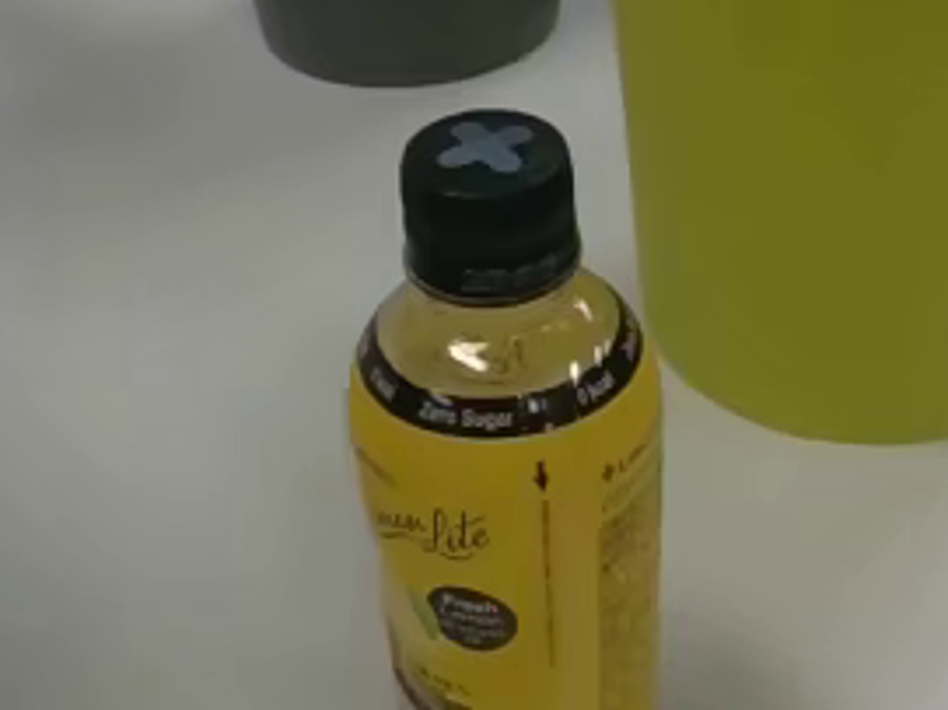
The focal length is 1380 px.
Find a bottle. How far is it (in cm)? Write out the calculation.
Pixel: (508, 512)
Endpoints: (365, 503), (659, 503)
Size in the image = 659 - 365 = 294 px
Real size ≈ 5.9 cm
Distance from the camera = focal length * real size / size in the image = 1380 * 5.9 / 294 = 27.7 cm
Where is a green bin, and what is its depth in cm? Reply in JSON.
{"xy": [942, 8], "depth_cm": 34.5}
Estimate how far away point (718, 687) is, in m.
0.401
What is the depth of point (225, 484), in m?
0.476
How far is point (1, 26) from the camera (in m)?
0.742
